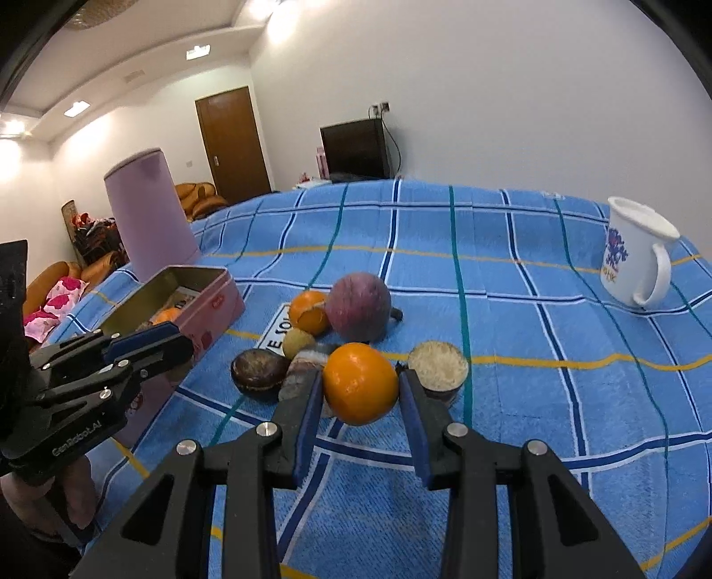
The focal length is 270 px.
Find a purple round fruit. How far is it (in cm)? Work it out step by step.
Pixel: (359, 307)
Endpoints: (330, 323), (390, 294)
Span in pixels = √((390 - 330)² + (323 - 294)²) = 67 px
Physical span ≈ 4.8 cm
Depth = focal length × physical span / span in pixels = 270 × 4.8 / 67 = 19.3 cm
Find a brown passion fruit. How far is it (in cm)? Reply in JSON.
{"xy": [259, 370], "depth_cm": 16.9}
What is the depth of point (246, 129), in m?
3.35
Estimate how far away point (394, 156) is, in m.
1.64
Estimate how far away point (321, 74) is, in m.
1.74
